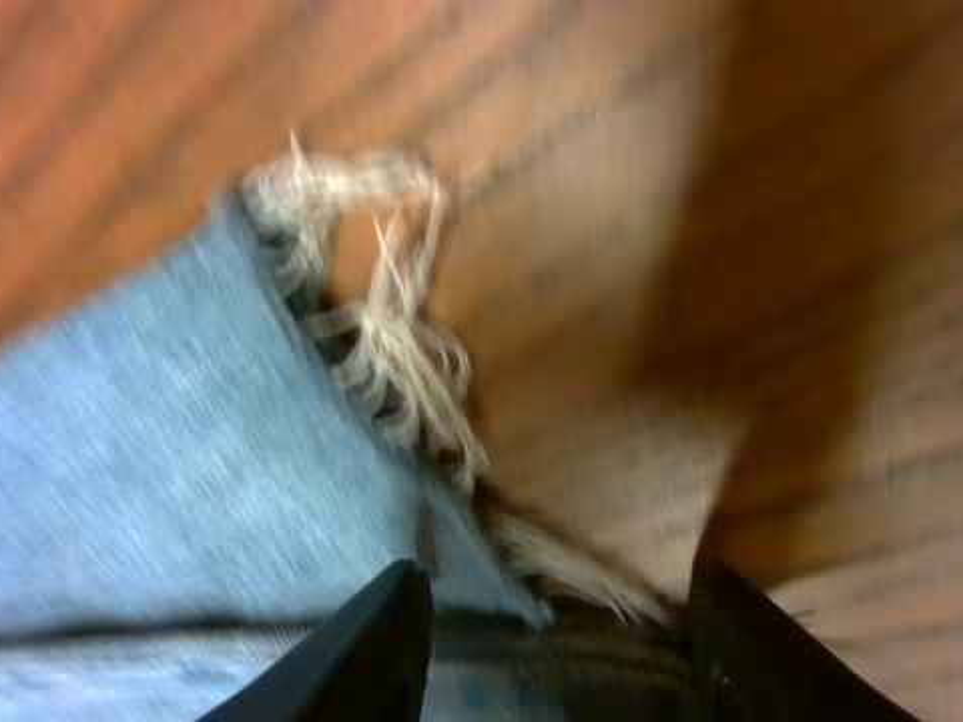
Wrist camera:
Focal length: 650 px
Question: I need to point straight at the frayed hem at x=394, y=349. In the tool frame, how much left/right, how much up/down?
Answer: 0.9 in left / 1.4 in up

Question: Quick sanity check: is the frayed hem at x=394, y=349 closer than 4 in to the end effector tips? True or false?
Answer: True

